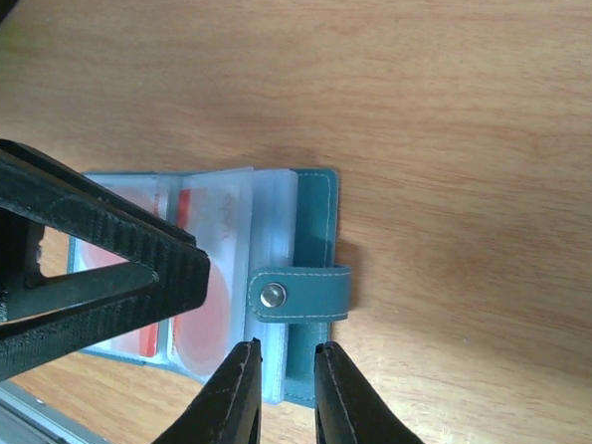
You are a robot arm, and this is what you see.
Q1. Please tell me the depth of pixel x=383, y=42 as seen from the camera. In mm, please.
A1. 172mm

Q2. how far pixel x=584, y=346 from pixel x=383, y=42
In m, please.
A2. 0.142m

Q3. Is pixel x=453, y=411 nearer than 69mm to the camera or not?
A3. no

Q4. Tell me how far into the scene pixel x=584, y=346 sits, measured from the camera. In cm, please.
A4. 13.9cm

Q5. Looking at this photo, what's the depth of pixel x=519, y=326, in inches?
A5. 5.8in

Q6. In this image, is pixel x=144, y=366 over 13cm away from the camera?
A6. yes

